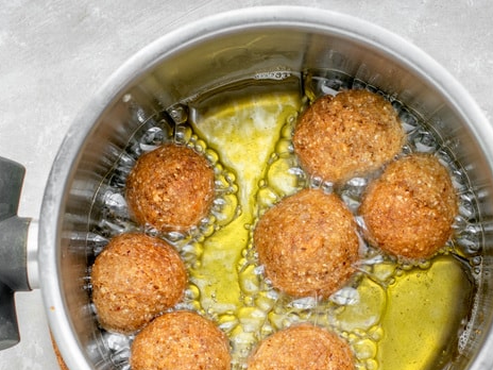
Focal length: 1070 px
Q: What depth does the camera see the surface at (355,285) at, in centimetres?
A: 52.4
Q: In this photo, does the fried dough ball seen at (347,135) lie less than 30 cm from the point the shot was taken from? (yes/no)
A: no
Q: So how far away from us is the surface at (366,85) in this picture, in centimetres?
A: 51.3
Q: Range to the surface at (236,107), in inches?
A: 20.9
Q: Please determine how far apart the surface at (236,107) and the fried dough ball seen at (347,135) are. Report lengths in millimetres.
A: 66
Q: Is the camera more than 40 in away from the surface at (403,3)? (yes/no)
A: no
